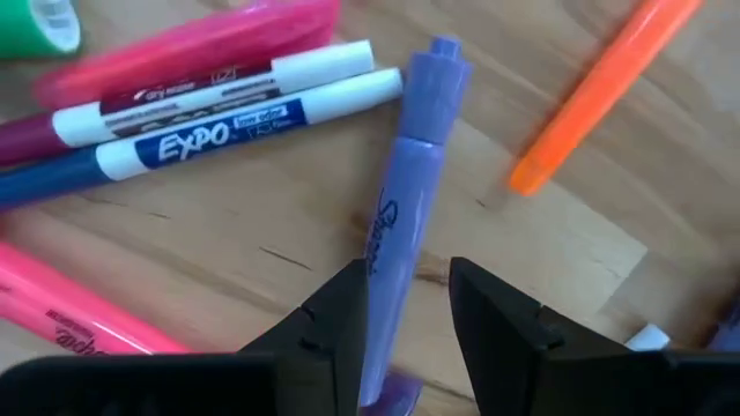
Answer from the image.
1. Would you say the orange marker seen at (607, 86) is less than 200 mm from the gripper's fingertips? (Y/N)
Y.
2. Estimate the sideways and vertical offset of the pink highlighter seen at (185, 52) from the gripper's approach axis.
63 mm left; 60 mm up.
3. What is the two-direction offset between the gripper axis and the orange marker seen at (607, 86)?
61 mm right; 51 mm up.
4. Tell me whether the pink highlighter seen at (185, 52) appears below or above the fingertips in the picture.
Above.
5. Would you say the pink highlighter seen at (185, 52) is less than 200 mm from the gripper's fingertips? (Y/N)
Y.
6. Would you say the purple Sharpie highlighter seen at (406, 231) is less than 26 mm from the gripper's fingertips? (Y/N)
Y.
